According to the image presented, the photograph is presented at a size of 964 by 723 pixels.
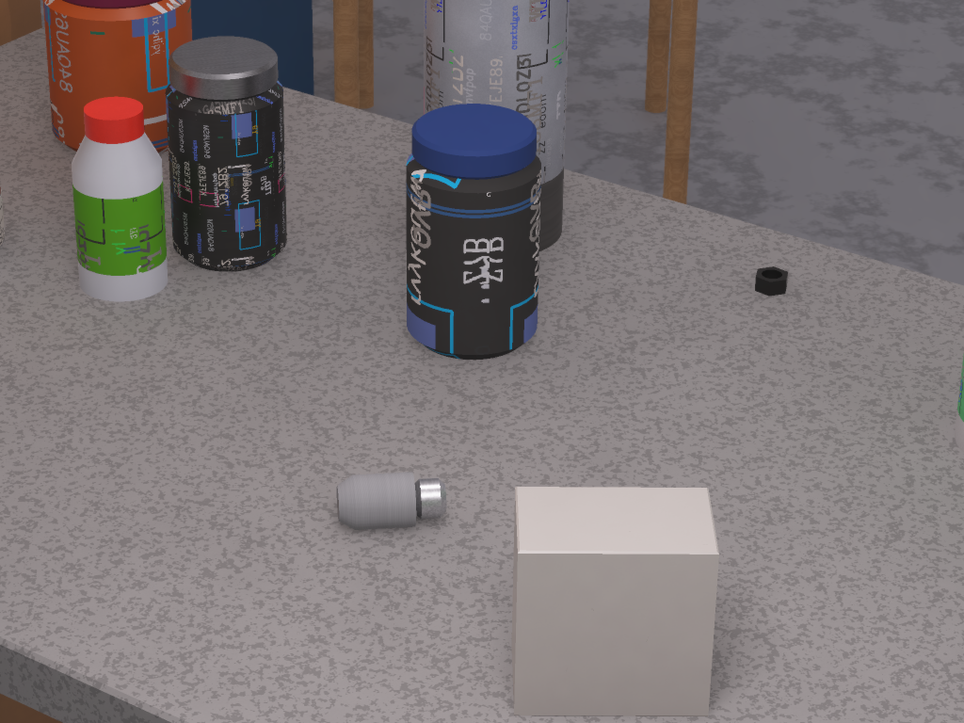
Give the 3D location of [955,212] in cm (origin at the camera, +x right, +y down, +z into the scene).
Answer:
(56.9, -17.9, 312.7)

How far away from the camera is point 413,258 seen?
128.3 centimetres

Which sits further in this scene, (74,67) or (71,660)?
(74,67)

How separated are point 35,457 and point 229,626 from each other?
0.553 ft

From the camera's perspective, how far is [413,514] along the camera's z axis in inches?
45.20

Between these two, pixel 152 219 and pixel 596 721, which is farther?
pixel 152 219

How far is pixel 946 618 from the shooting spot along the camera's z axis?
1103 millimetres

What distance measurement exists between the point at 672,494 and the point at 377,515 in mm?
163

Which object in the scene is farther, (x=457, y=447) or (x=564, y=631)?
(x=457, y=447)

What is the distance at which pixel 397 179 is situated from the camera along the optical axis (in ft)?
4.863

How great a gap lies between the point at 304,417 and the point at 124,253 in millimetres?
155

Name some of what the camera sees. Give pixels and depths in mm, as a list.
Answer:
- nut [771,281]: 1358 mm
- jar [473,231]: 1256 mm

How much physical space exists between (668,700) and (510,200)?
0.310m

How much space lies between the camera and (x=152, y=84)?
1.479m

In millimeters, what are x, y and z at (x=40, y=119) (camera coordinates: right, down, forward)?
(-263, -144, 1550)

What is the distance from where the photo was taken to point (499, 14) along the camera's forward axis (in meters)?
1.328

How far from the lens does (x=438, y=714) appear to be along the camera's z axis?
104.0cm

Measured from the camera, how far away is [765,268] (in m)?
1.370
